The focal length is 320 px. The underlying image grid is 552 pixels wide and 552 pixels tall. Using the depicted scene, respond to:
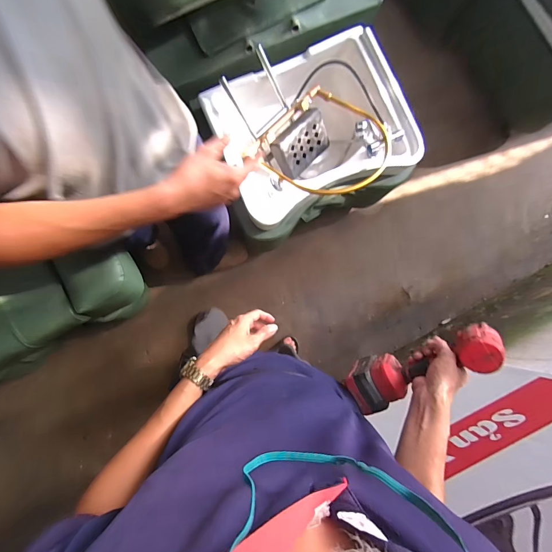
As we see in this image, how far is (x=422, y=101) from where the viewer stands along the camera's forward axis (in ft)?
5.824

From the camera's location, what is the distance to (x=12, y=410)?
1.248 m

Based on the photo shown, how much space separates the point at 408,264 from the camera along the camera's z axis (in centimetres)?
150.3

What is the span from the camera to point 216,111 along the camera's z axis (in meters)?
1.092

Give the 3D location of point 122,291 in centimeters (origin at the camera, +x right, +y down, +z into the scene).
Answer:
(-42.1, 4.3, 84.5)

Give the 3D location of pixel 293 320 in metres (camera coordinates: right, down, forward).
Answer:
(0.069, 0.199, 1.431)

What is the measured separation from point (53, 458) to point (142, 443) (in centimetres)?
122.8

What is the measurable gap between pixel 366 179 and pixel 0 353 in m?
1.153

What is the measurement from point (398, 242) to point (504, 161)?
1.986 ft

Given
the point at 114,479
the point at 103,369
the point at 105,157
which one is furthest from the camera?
the point at 103,369

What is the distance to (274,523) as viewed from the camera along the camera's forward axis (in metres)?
0.182

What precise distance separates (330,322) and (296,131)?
0.777 metres

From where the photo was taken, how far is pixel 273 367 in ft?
1.883

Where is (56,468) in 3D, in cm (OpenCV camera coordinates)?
(-90.8, 79.5, 121.0)

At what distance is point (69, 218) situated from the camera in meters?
0.378

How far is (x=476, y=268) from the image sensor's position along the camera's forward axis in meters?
1.506

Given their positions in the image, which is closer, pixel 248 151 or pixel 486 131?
pixel 248 151

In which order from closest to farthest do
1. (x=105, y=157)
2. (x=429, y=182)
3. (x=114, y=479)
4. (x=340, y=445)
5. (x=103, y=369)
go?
(x=340, y=445) → (x=114, y=479) → (x=105, y=157) → (x=103, y=369) → (x=429, y=182)

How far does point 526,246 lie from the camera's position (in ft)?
5.014

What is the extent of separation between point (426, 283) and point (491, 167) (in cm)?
61.5

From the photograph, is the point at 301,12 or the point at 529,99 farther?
the point at 529,99

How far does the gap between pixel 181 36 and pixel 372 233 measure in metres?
1.042

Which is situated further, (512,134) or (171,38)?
(512,134)
